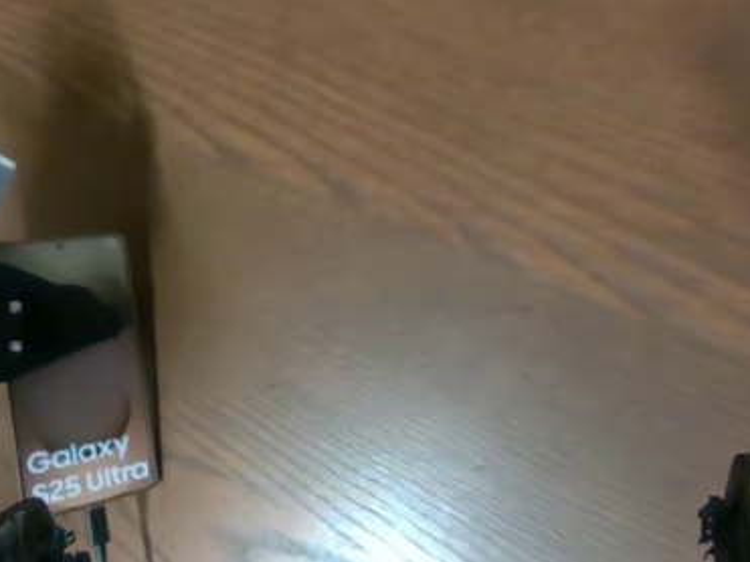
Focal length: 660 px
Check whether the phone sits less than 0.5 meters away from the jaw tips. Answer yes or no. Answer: Yes
